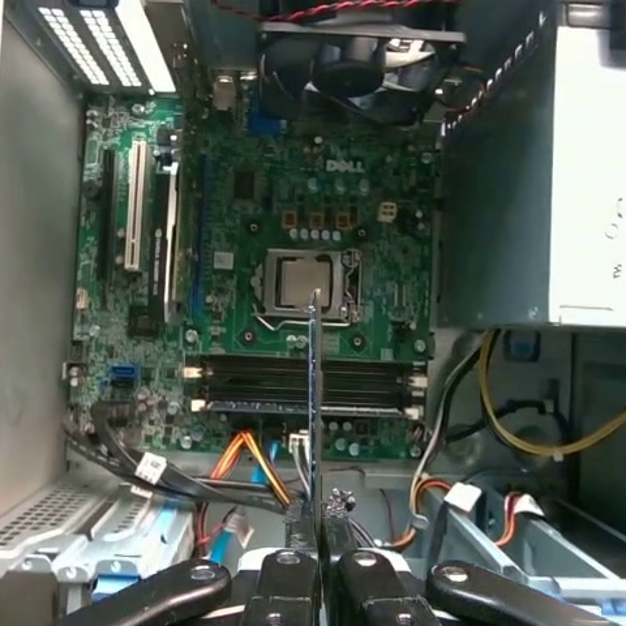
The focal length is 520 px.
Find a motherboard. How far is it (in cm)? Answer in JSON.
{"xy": [221, 215], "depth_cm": 35.8}
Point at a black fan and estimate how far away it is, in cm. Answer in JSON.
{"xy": [354, 65], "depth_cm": 24.8}
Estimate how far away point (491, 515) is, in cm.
35.5
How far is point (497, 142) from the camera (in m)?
0.278
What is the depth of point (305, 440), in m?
0.330
